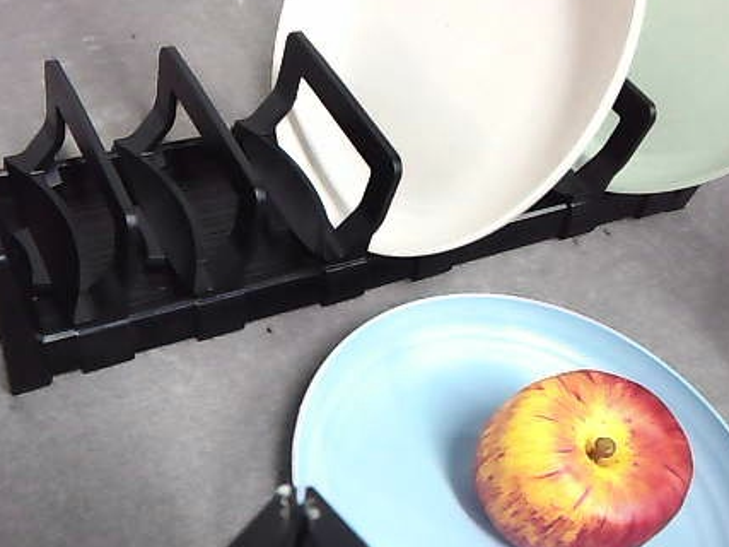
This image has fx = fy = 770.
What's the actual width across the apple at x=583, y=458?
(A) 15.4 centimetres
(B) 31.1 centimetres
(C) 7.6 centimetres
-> (C)
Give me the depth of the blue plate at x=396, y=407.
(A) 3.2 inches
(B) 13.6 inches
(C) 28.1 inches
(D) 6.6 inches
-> (B)
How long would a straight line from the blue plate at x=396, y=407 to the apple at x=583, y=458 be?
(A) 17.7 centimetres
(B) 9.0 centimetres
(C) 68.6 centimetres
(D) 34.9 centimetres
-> (B)
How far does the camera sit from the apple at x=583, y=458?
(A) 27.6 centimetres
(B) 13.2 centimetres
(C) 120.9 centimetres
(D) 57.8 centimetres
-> (A)
